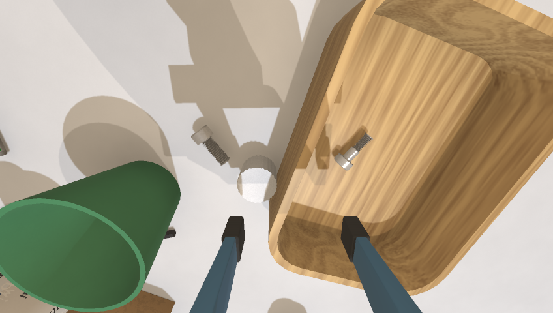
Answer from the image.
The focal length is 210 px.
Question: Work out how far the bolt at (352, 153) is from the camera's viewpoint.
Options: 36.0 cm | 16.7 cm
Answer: 16.7 cm

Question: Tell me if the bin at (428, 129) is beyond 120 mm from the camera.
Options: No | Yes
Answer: Yes

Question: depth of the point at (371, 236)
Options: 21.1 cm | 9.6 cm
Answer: 21.1 cm

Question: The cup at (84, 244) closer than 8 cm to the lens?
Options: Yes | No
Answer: No

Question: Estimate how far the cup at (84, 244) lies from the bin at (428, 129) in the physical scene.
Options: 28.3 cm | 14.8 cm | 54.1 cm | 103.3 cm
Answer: 28.3 cm

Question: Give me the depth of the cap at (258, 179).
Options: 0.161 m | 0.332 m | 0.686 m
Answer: 0.161 m

